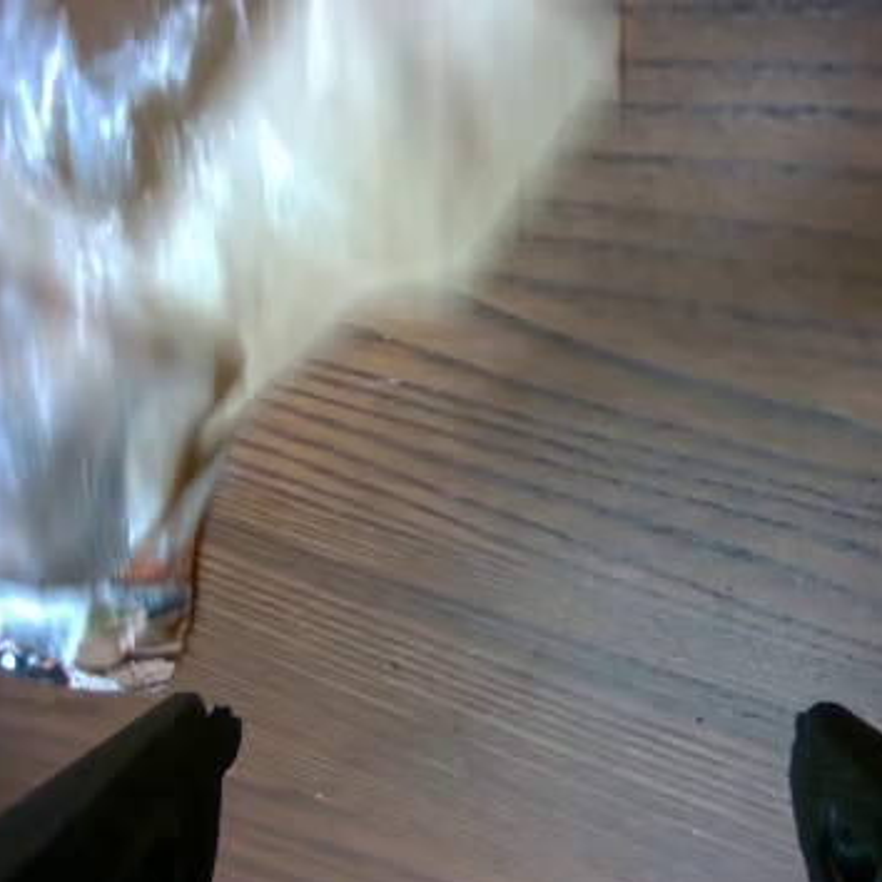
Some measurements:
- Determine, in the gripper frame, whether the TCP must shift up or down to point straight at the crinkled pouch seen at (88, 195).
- up
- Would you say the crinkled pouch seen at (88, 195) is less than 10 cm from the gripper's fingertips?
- nope
